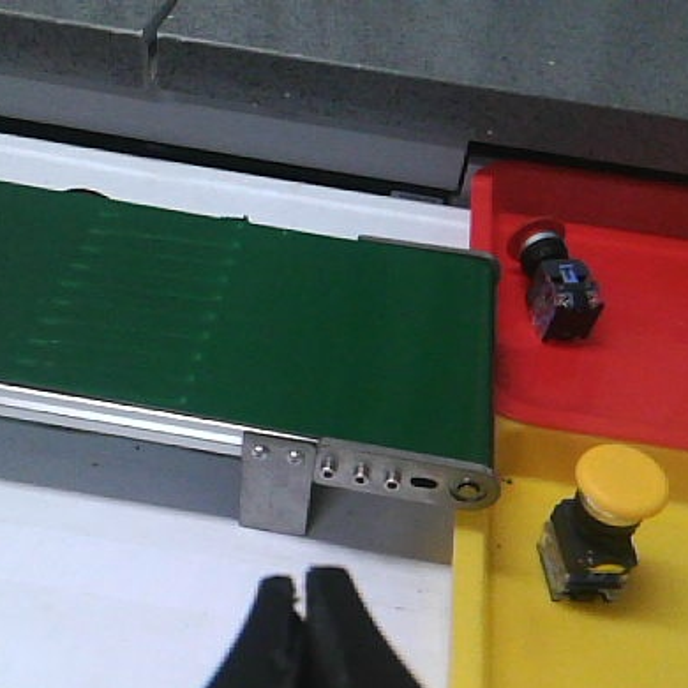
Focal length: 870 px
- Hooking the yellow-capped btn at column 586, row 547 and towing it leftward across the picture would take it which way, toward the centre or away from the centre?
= toward the centre
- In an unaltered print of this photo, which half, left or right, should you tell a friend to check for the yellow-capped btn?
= right
